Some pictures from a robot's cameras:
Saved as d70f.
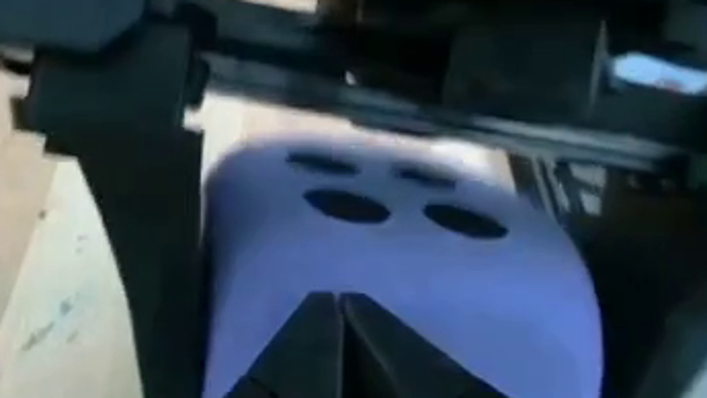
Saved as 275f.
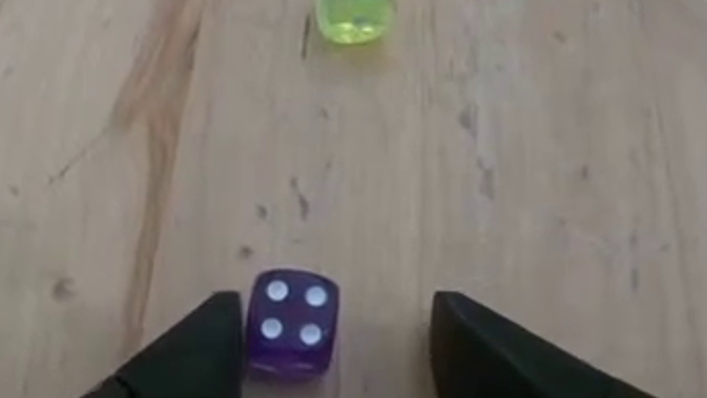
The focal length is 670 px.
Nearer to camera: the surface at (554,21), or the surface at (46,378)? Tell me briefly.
Should be the surface at (46,378).
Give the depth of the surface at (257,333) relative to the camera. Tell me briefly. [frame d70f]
About 112 mm.
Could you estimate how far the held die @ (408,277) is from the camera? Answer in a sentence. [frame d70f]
The depth is 122 mm.
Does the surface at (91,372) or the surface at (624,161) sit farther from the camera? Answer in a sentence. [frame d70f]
It's the surface at (91,372).
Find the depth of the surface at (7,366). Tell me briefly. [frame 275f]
101 mm or so.
